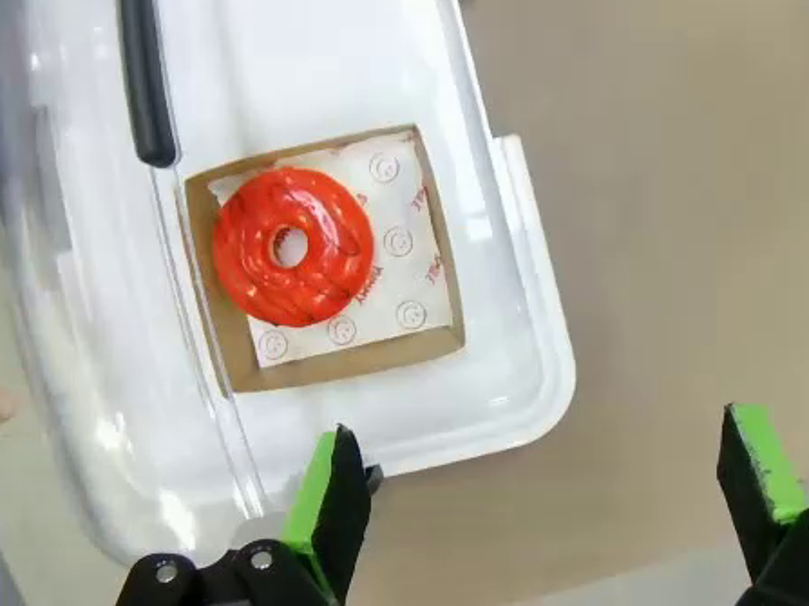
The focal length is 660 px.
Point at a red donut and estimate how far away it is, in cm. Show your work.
Position in the image: (286, 198)
Edges: (236, 192), (347, 303)
Apparent size = sqrt((347 - 236)^2 + (303 - 192)^2) = 157 px
Actual size: about 9.0 cm
Depth = focal length * actual size / apparent size = 660 * 9.0 / 157 = 37.8 cm
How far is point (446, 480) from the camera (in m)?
0.406
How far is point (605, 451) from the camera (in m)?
0.412
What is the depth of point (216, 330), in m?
0.356
